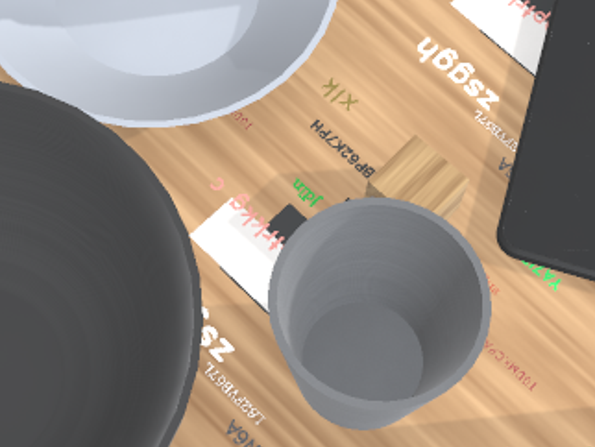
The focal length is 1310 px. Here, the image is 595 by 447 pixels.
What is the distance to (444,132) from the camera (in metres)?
0.56

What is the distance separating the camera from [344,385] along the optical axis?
50.7 centimetres

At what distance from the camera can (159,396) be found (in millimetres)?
470

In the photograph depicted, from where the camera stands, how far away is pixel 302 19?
21.76 inches

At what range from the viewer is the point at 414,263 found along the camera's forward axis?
1.587 feet

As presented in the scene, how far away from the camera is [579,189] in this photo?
538mm

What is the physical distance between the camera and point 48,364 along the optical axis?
0.51m

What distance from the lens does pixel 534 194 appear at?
0.54 m
